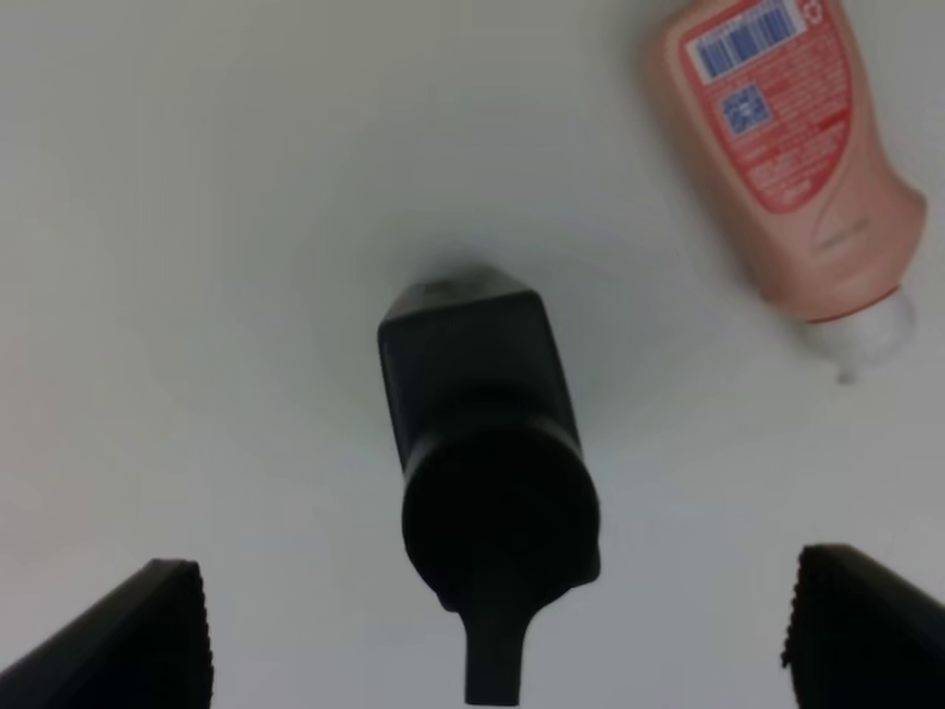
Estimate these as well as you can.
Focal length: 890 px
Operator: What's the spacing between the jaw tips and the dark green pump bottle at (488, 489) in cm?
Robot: I estimate 1.4 centimeters.
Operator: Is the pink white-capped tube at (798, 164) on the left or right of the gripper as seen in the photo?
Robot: Right, that's it.
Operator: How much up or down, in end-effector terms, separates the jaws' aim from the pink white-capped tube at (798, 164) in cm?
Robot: The pink white-capped tube at (798, 164) is 3.2 centimeters up.
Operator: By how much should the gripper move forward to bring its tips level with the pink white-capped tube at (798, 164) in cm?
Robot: 12.7 centimeters forward.
